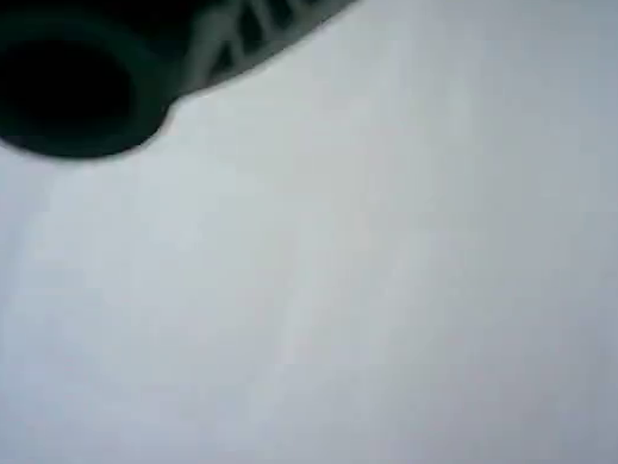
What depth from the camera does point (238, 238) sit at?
24.6 cm

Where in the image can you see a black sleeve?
(56,83)

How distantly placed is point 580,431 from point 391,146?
169mm

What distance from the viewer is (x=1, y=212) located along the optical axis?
247 mm

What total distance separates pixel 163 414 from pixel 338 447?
0.289ft

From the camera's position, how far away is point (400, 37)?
0.227 metres

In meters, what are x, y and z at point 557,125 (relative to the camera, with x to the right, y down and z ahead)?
(0.108, -0.046, 0.232)

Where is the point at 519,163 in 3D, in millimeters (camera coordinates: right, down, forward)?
(93, -30, 236)

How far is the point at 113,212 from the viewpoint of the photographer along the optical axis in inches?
9.66

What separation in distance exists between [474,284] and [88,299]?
0.180 metres

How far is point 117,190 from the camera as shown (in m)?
0.243

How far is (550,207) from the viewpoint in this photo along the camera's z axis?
239 mm

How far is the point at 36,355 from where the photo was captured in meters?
0.259

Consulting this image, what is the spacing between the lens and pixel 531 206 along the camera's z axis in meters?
0.239

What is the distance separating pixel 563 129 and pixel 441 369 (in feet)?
0.402
